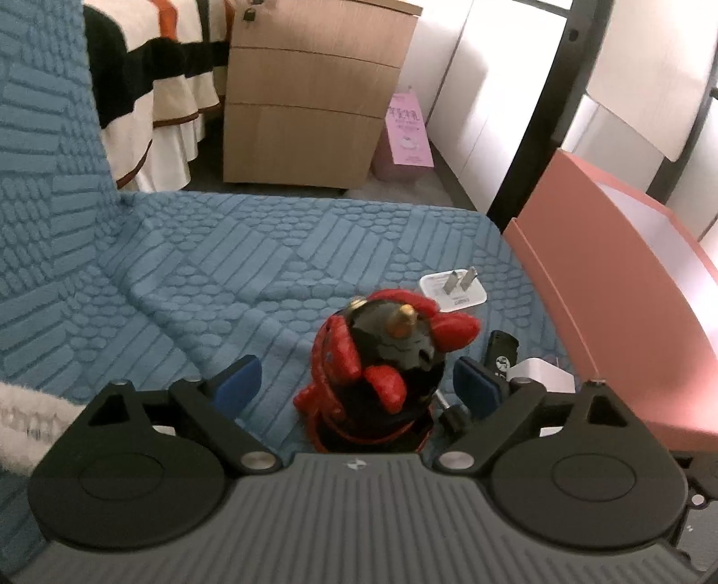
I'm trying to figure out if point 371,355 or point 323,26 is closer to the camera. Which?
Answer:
Looking at point 371,355 and point 323,26, what sits nearer the lens is point 371,355.
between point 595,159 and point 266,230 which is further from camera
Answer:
Between point 595,159 and point 266,230, the more distant from the lens is point 595,159.
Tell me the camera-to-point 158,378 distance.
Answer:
From the lens, point 158,378 is about 0.16 m away.
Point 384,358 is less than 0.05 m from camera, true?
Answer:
No
